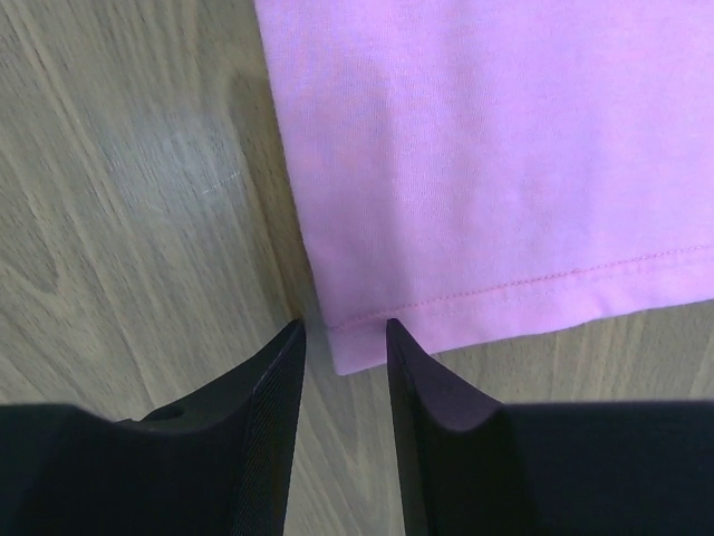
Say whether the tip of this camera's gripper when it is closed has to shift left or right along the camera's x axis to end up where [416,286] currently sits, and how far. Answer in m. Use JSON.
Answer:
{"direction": "right", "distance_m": 0.025}

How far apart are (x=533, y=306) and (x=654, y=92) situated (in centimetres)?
7.4

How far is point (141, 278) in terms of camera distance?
0.446ft

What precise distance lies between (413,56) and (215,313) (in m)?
0.098

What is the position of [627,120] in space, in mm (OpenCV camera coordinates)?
(77, -44, 126)

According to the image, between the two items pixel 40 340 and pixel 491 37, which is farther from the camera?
pixel 40 340

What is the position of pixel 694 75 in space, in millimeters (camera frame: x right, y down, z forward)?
(93, -54, 121)

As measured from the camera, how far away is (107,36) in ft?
0.333

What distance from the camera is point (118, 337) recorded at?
14.7cm

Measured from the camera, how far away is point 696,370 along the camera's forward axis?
0.190m

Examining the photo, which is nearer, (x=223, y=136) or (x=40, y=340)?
(x=223, y=136)

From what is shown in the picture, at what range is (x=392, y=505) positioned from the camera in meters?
0.219

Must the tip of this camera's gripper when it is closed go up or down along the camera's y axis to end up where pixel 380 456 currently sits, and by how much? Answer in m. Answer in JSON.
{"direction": "down", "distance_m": 0.063}

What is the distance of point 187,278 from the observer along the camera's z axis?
0.138m

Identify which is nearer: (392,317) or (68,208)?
(68,208)

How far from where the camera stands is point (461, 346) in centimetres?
16.2

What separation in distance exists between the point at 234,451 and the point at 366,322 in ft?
0.290

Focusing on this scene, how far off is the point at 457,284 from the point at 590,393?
92mm

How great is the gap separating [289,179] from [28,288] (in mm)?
88

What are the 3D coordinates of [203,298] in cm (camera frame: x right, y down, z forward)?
(-5.0, 0.9, 14.3)

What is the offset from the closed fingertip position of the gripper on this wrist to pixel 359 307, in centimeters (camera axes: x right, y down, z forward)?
(0.5, -0.7, 0.0)

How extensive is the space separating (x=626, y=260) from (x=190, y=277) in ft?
0.481

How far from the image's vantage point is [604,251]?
14.9cm

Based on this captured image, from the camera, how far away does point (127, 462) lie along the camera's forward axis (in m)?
0.044

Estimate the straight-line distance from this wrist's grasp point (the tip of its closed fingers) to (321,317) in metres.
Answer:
0.009
